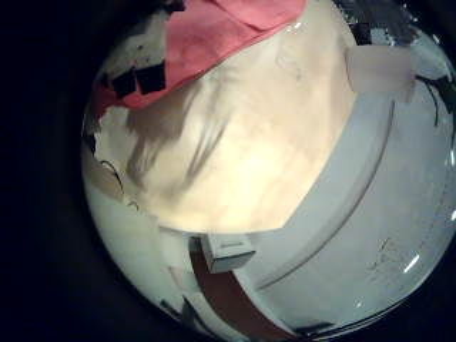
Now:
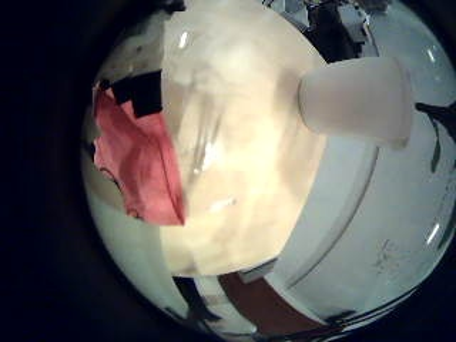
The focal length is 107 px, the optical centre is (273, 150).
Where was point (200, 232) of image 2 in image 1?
[240, 85]
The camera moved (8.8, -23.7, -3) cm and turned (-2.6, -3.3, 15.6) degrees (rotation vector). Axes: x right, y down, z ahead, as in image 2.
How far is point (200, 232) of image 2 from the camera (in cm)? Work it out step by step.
Match in image 1: (240, 85)
Lens distortion: too large to triangulate
Depth by eye ≈ 14.8 cm
